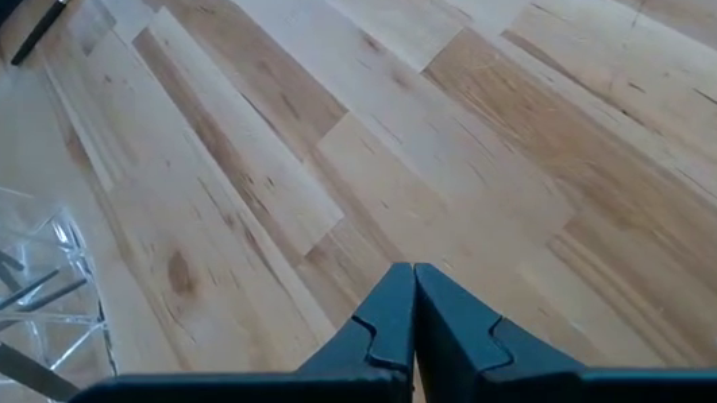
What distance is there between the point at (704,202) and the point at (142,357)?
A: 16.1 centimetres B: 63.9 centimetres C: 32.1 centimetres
C
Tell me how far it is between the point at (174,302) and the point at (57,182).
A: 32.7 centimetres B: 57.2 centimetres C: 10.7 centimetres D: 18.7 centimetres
D
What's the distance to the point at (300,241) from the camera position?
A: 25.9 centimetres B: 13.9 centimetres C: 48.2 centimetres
A
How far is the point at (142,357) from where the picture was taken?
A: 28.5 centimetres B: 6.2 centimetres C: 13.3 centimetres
A
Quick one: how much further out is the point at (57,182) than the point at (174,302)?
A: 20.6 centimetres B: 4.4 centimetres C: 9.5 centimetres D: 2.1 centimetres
C
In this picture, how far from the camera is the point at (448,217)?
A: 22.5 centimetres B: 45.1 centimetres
A
